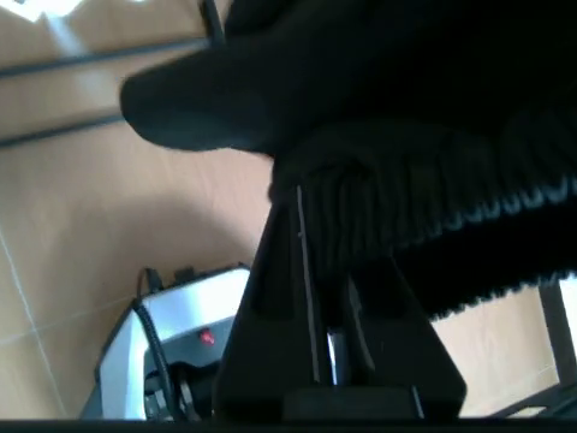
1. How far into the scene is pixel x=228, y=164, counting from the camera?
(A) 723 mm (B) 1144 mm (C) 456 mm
B
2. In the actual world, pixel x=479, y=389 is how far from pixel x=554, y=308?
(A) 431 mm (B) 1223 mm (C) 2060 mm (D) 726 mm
A
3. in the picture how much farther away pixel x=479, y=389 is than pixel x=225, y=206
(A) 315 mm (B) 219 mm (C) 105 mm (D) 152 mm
A
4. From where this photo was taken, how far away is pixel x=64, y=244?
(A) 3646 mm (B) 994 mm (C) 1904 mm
B
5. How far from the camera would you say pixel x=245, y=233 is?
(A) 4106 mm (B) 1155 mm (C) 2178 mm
B
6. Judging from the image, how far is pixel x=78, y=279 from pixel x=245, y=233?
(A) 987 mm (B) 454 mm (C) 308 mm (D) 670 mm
B
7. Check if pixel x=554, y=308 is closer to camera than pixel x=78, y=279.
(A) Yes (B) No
B
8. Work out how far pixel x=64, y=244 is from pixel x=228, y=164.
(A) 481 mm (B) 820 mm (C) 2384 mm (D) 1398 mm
A
